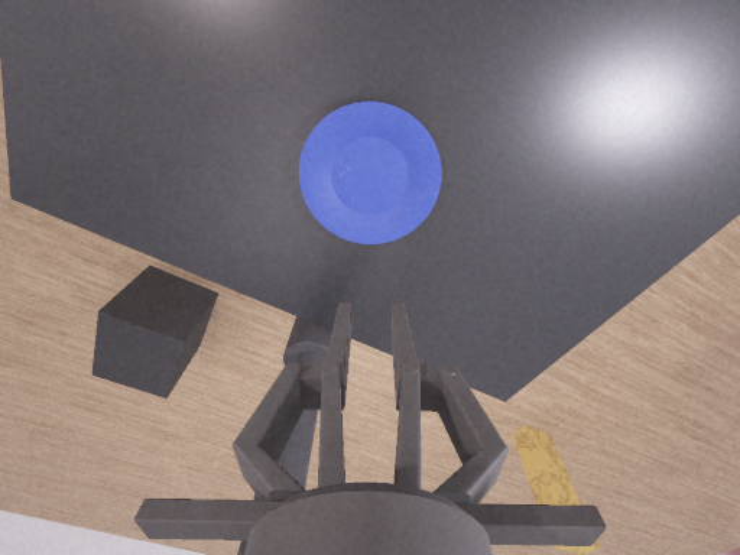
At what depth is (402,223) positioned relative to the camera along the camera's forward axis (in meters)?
0.41

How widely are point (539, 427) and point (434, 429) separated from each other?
647 mm

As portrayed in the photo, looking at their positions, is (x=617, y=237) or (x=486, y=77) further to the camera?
(x=617, y=237)

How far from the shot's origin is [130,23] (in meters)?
0.32

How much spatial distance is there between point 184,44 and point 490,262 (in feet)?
1.40

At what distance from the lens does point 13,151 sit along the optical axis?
0.39 metres

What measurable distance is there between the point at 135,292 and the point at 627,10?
5.299 feet

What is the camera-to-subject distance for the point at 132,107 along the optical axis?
0.36m

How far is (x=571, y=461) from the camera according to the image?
227.6 cm

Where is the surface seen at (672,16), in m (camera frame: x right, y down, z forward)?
(0.278, -0.239, 0.307)

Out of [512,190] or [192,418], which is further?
[192,418]

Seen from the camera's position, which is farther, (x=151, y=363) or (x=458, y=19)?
(x=151, y=363)

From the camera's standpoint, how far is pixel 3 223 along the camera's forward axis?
1408mm

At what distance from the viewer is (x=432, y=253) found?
1.479 feet

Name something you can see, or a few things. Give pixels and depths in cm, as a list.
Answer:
- plate (370, 172): 39.0 cm

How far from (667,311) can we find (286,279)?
72.67 inches

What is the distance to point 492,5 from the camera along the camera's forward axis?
0.31 m

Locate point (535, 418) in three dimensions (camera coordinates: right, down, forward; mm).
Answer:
(1003, 854, 2025)
